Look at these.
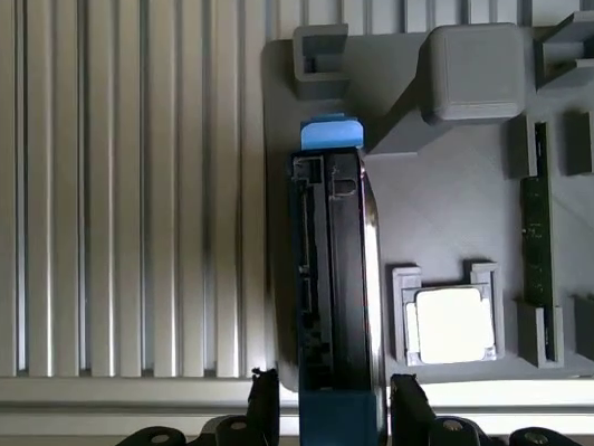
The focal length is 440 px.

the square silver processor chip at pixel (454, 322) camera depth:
25.3 centimeters
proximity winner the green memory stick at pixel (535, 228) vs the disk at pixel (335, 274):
the disk
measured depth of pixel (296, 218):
12.6 centimeters
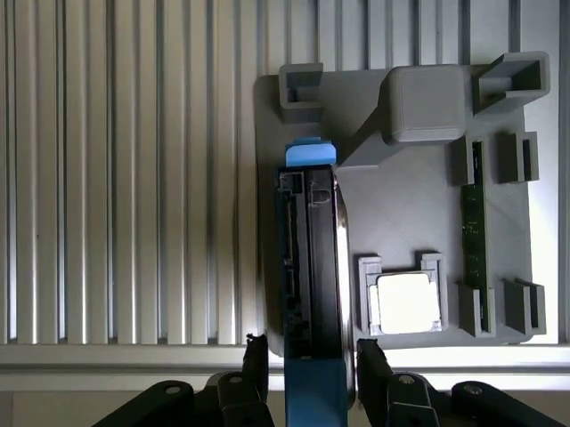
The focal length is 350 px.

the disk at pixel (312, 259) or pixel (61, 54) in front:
the disk at pixel (312, 259)
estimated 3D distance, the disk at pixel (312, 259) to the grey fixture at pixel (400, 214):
16.6 centimeters
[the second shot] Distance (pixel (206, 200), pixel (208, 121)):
6.2 centimeters
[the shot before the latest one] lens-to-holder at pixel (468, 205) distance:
26.6 centimeters
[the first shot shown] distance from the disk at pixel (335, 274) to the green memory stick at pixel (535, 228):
18.4 centimeters
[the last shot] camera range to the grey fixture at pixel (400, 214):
26.7 centimeters
